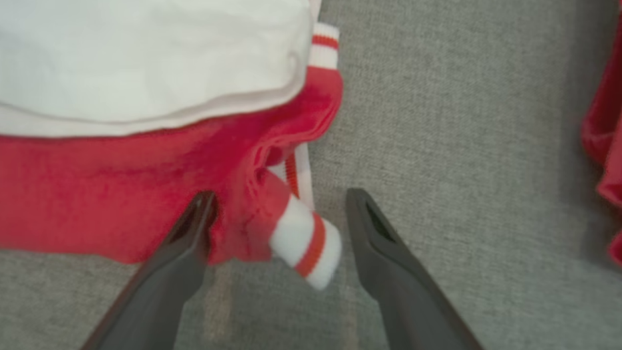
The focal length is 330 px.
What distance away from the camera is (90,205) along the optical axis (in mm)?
87

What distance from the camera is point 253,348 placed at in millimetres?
94

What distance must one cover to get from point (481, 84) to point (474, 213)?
4.8cm

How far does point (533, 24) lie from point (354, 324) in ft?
0.452

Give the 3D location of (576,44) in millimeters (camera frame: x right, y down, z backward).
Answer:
(108, -54, -145)

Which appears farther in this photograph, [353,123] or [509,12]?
[509,12]

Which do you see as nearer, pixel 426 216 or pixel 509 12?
pixel 426 216

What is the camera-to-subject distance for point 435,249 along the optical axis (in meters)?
0.111

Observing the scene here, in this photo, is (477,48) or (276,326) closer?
(276,326)

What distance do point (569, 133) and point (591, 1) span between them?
0.229 ft

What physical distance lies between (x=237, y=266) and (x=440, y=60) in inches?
4.07

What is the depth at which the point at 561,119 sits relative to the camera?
0.133 m

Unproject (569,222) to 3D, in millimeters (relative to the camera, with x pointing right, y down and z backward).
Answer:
(89, 17, -124)

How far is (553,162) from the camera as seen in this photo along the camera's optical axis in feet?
0.419

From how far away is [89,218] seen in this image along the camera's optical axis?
0.285 ft

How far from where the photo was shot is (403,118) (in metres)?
0.118

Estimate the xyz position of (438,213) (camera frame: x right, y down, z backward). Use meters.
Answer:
(0.041, 0.013, -0.114)

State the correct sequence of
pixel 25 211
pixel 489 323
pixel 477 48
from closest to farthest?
pixel 25 211, pixel 489 323, pixel 477 48

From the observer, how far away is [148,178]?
0.092 meters

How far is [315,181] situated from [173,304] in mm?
55

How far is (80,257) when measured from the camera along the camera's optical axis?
87mm

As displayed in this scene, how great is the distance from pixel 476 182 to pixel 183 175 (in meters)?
0.097

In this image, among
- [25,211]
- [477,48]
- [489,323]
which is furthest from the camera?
[477,48]
